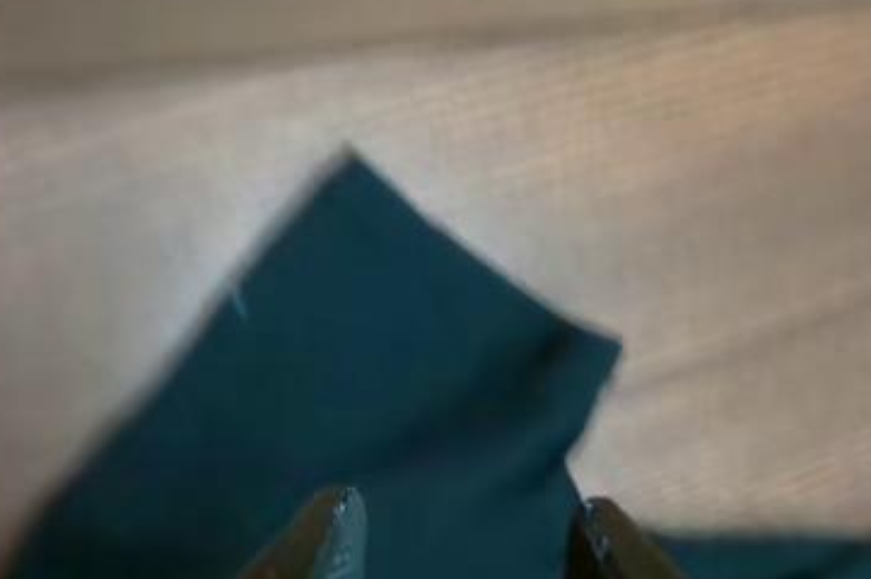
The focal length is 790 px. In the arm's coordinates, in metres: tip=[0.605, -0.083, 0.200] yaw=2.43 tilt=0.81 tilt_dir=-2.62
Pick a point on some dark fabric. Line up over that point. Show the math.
Dark fabric: pixel (380, 375)
Going straight down, the gripper lands at: (275, 498)
Gap right in the image ≈ 0.036 m
Gap up in the image ≈ 0.046 m
Image right, in the arm's axes = (cos(yaw), sin(yaw)) = (cos(2.43), sin(2.43)) = (-0.757, 0.653)
Image up, in the arm's axes = (-sin(yaw), cos(yaw)) = (-0.653, -0.757)
Move = gap right × image right + gap up × image up = 0.036 × (-0.757, 0.653) + 0.046 × (-0.653, -0.757) = (-0.057, -0.011) m
Goal = tip + move = (0.605, -0.083) + (-0.057, -0.011) = (0.548, -0.094) m
Length of the move = √((-0.057)² + (-0.011)²) = 0.058 m
Lined up already (within 0.02 m)? 0.058 ≥ 0.02, so no
